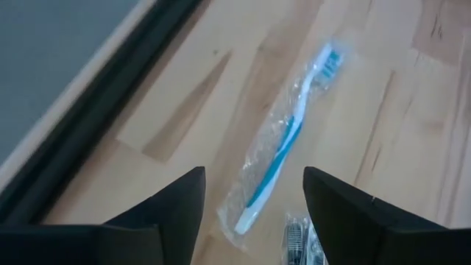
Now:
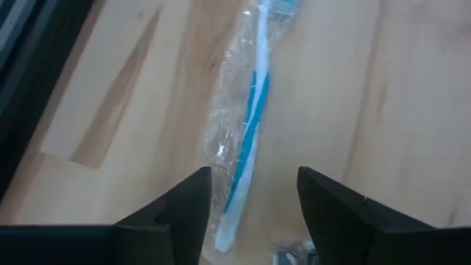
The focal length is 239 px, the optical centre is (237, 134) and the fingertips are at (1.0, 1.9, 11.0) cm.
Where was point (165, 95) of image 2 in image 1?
[225, 119]
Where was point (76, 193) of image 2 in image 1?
[143, 179]
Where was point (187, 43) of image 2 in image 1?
[249, 84]
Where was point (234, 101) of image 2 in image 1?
[273, 135]
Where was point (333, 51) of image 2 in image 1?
[350, 118]
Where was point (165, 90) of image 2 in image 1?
[226, 115]
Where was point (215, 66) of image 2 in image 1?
[267, 107]
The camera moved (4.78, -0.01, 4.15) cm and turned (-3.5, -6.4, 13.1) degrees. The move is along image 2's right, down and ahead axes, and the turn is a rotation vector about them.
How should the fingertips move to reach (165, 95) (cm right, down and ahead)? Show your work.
Match in image 1: (225, 119)
Lens distortion: small
Without the rotation = (225, 119) rotated by (3.5, 6.4, -13.1) degrees = (247, 104)
Disparity in x = 247 - 165 = 82 px
Pixels from centre = 247 - 237 = 10 px
Depth = (focal length × move right - pixels from centre × move ahead) / disparity = (239 × 4.78 - 10 × 4.15) / 82 = (1142.42 - 41.5) / 82 = 1100.92 / 82 = 13.4 cm
Right of the camera = (x - centre x) × depth / focal length = (165 - 237) × 13.4 / 239 = -4.0 cm
Down from the camera = (y - centre y) × depth / focal length = (95 - 134) × 13.4 / 239 = -2.2 cm
Offset = (right, down, depth) - fingertips = (-4.0, -2.2, 13.4) - (1.0, 1.9, 11.0) = (-5.0, -4.1, 2.4) cm
If I closed now, would that point be between the fingertips? no
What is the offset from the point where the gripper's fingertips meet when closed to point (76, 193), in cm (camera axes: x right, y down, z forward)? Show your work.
Match in image 1: (143, 179)
Lens distortion: small
Without the rotation = (143, 179) rotated by (3.5, 6.4, -13.1) degrees = (184, 179)
Disparity in x = 184 - 76 = 108 px
Pixels from centre = 184 - 237 = -53 px
Depth = (focal length × move right - pixels from centre × move ahead) / disparity = (239 × 4.78 - (-53) × 4.15) / 108 = (1142.42 - (-219.95)) / 108 = 1362.37 / 108 = 12.6 cm
Right of the camera = (x - centre x) × depth / focal length = (76 - 237) × 12.6 / 239 = -8.5 cm
Down from the camera = (y - centre y) × depth / focal length = (193 - 134) × 12.6 / 239 = 3.1 cm
Offset = (right, down, depth) - fingertips = (-8.5, 3.1, 12.6) - (1.0, 1.9, 11.0) = (-9.5, 1.2, 1.6) cm
If I closed now, would that point be between the fingertips? no
